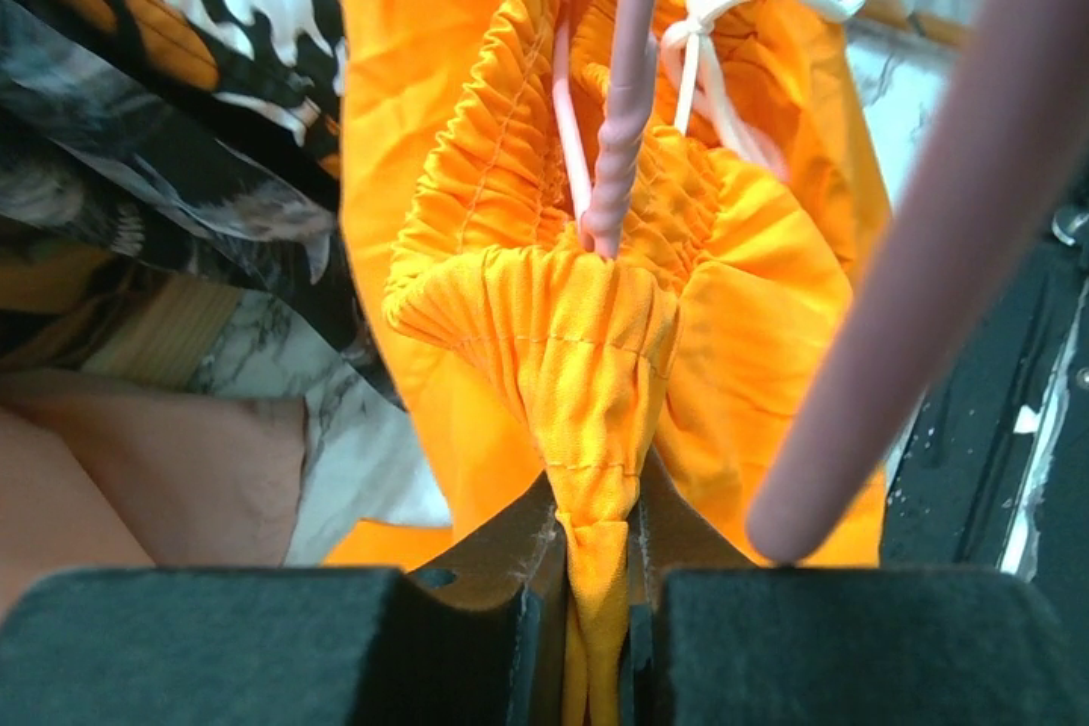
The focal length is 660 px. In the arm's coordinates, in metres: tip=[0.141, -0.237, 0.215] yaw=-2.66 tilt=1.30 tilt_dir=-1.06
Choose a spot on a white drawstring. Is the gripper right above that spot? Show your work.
White drawstring: at (685, 38)
Where the gripper would land: (609, 452)
Error right in the picture ≈ 0.021 m
Error up in the picture ≈ 0.105 m
Picture right, in the arm's axes = (cos(yaw), sin(yaw)) = (cos(-2.66), sin(-2.66)) = (-0.886, -0.463)
Picture up, in the arm's axes = (-sin(yaw), cos(yaw)) = (0.463, -0.886)
Move = error right × picture right + error up × picture up = 0.021 × (-0.886, -0.463) + 0.105 × (0.463, -0.886) = (0.030, -0.103) m
New position = tip + move = (0.141, -0.237) + (0.030, -0.103) = (0.171, -0.340) m
Length of the move = √(0.030² + (-0.103)²) = 0.107 m
Lined up (within 0.02 m)? 0.107 ≥ 0.02, so no
